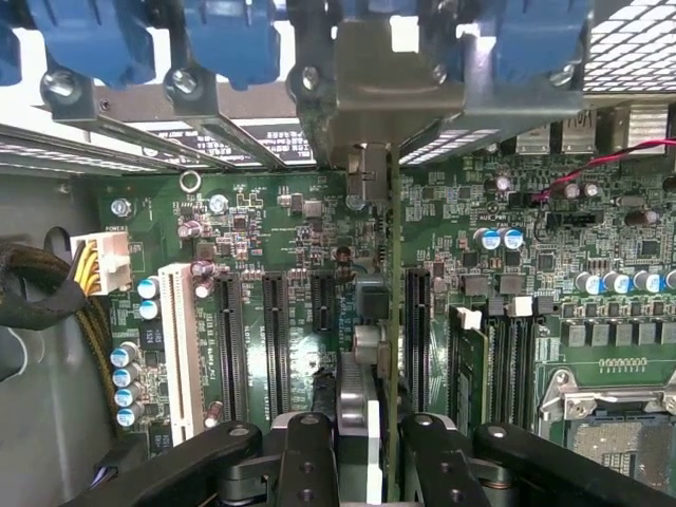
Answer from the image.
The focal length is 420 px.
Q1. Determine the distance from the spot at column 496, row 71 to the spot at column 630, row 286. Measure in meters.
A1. Just about 0.156m.

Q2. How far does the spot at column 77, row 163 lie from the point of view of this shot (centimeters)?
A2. That's 12.7cm.

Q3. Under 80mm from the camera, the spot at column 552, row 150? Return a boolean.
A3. False

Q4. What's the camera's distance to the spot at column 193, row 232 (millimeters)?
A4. 172mm, roughly.

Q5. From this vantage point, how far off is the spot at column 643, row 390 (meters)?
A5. The depth is 0.186m.

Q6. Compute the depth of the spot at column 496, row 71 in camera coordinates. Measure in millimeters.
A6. Its depth is about 64mm.

